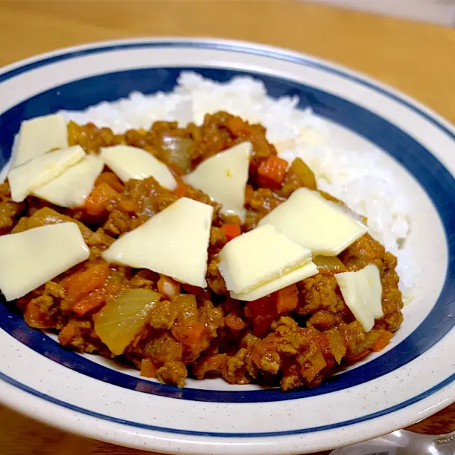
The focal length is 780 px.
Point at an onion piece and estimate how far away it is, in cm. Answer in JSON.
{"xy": [124, 318], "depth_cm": 25.5}
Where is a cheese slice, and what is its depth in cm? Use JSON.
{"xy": [315, 223], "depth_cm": 28.2}
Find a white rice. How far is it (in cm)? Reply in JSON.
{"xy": [288, 140], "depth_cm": 35.6}
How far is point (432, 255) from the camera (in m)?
0.308
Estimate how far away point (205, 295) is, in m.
0.272
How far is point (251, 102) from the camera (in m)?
0.365
